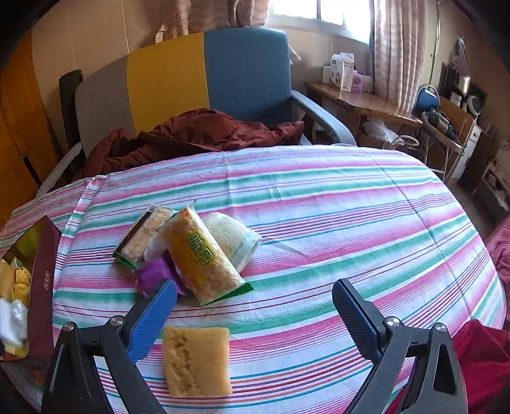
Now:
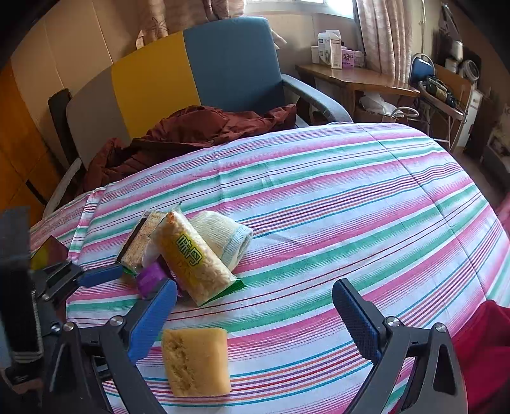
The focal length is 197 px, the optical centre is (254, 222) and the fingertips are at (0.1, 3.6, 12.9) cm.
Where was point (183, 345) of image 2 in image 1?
[186, 344]
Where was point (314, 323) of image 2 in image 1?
[314, 330]
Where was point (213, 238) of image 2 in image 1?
[224, 239]
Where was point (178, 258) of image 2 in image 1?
[187, 256]
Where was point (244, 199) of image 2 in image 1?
[251, 206]
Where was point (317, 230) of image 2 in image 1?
[320, 243]
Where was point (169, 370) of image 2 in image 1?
[169, 369]
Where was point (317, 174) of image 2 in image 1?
[323, 191]
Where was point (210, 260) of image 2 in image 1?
[220, 260]
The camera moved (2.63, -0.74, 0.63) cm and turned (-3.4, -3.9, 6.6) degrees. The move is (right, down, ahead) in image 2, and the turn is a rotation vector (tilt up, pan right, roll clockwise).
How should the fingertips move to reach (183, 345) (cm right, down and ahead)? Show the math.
Same point in image 1: (186, 344)
Lens distortion: too large to triangulate
Depth ≈ 13.9 cm
Right of the camera ≈ -6.2 cm
Down from the camera ≈ 10.7 cm
From the fingertips = (right, down, depth) − fingertips = (-6.2, 10.7, 13.9) − (0.1, 3.6, 12.9) = (-6.3, 7.1, 1.0) cm
Is that point where the fingertips would close? no
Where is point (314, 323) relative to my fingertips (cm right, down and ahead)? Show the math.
Same point in image 1: (314, 330)
Lens distortion: too large to triangulate
Depth ≈ 16.7 cm
Right of the camera ≈ 5.9 cm
Down from the camera ≈ 9.8 cm
From the fingertips = (right, down, depth) − fingertips = (5.9, 9.8, 16.7) − (0.1, 3.6, 12.9) = (5.8, 6.2, 3.8) cm
Is that point where the fingertips would close? no
